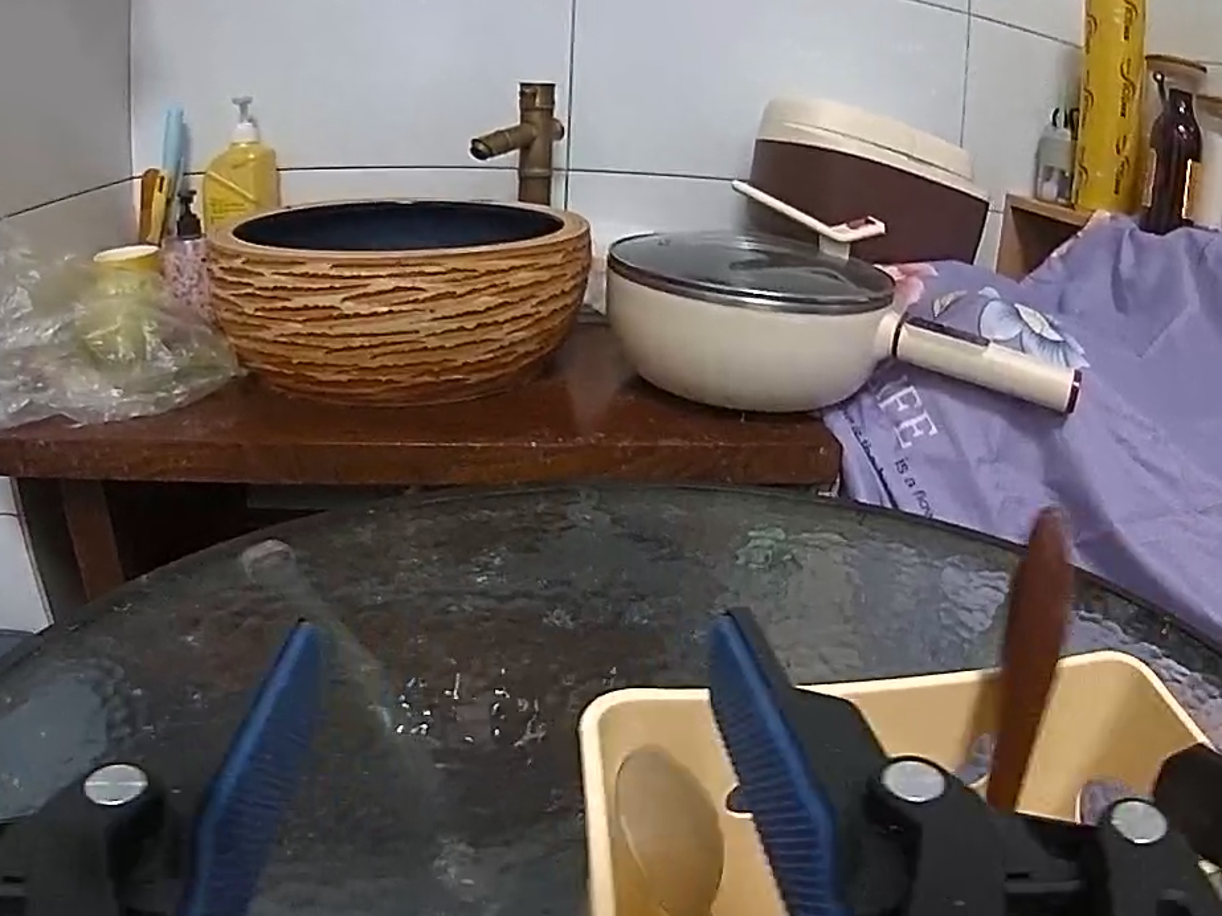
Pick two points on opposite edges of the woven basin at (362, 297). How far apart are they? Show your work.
Actual size ≈ 33.8 cm
Edge pixels: (212, 302), (579, 302)
Size in pixels = 579 - 212 = 367 px
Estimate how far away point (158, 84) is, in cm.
95.0
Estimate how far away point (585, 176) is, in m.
1.04
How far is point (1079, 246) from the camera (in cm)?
86.2
